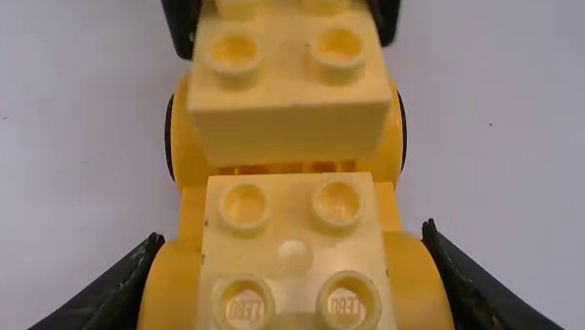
The side offset from the fingertips to the pale-yellow block located at <295, 278> works out to 0.002 metres to the right.
